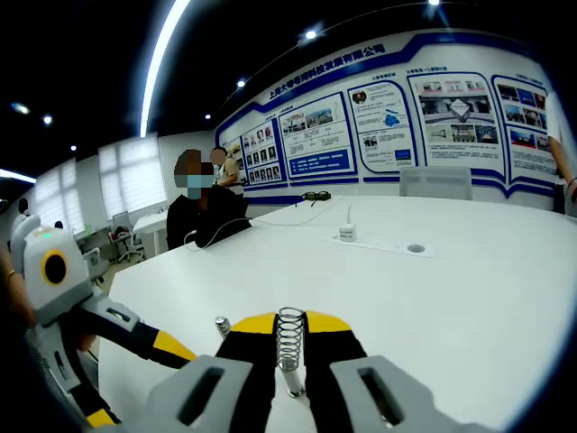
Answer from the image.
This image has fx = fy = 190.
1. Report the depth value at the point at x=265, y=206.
It's roughly 146 in from the lens.
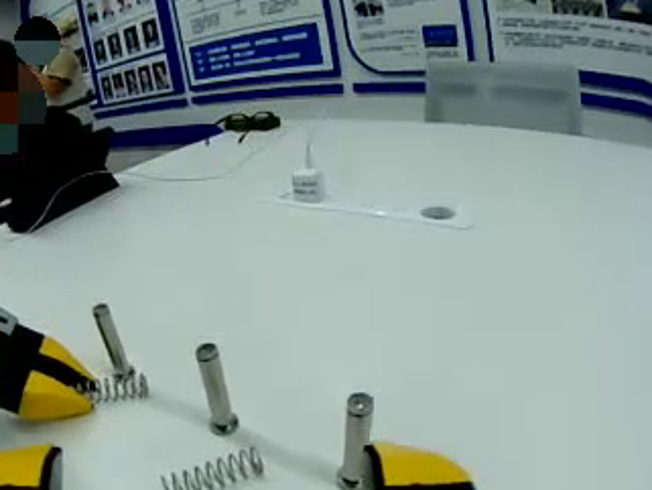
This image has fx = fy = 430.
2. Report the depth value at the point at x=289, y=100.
It's roughly 99 in from the lens.
